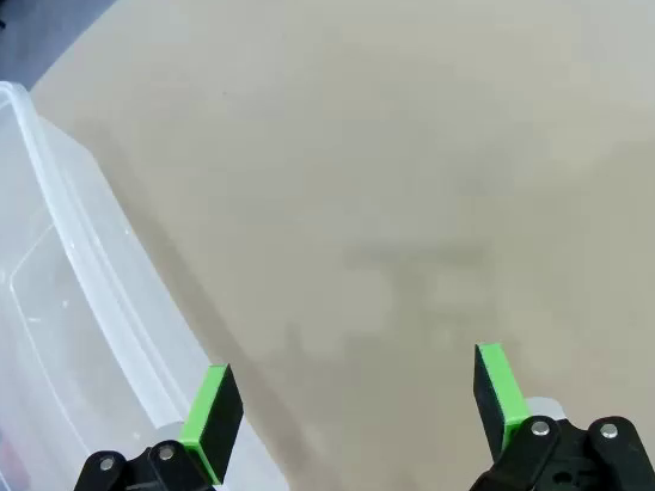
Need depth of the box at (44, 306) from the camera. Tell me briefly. Estimated at 29.5 centimeters.
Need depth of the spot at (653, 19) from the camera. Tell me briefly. Estimated at 22.4 centimeters.
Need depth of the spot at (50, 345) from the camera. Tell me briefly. Estimated at 29.1 centimeters.
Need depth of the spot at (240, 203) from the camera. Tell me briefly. Estimated at 27.0 centimeters.
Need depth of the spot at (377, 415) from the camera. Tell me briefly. Estimated at 24.1 centimeters.
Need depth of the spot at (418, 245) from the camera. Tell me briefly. Estimated at 24.6 centimeters.
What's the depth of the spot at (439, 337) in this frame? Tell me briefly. I'd estimate 23.9 centimeters.
